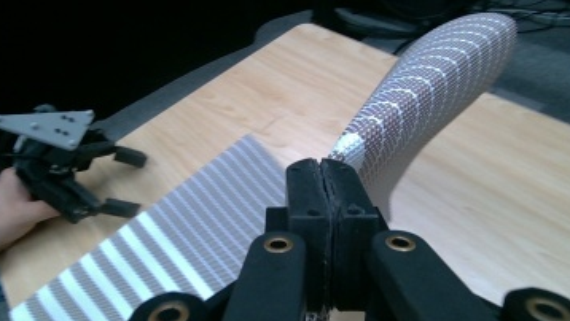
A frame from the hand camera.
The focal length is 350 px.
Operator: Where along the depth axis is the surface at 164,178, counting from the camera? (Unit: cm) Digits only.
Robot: 45.8
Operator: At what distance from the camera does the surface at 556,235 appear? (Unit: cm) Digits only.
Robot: 33.2
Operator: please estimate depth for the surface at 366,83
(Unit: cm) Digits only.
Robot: 51.4
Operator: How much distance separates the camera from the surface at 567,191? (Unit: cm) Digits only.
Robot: 35.9
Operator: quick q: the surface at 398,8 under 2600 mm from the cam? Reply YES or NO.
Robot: YES
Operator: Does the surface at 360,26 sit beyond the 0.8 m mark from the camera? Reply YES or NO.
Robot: YES
